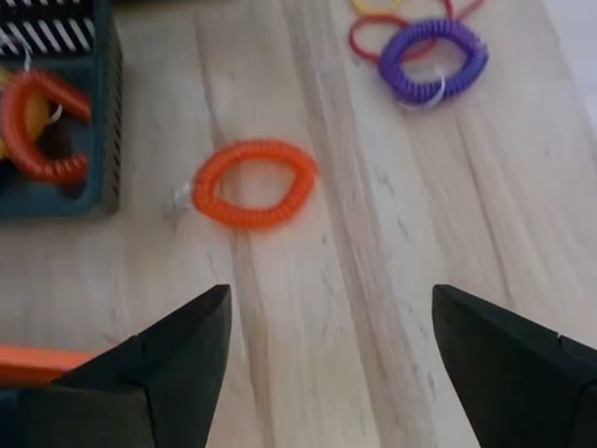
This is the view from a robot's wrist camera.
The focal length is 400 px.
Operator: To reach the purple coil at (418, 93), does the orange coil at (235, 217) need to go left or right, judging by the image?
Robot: right
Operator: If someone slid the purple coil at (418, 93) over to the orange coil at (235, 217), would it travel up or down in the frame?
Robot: down
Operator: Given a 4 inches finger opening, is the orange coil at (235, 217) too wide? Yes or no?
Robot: no
